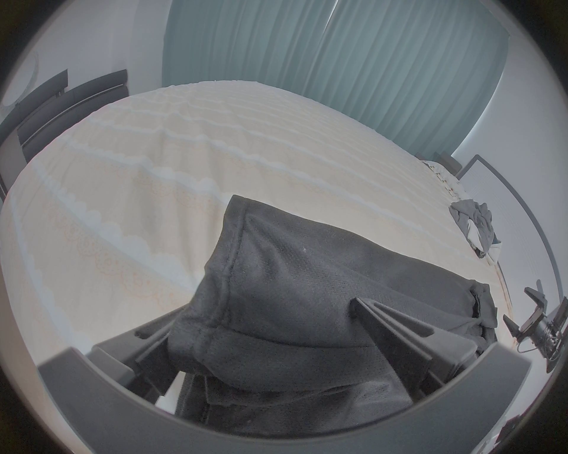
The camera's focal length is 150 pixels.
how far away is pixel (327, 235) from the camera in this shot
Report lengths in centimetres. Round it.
13
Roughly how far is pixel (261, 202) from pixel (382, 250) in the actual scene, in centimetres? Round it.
12
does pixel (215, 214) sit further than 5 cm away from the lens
yes
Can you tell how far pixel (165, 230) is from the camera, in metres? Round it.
0.09
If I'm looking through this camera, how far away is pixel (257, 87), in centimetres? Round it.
63
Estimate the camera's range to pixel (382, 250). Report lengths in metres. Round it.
0.13
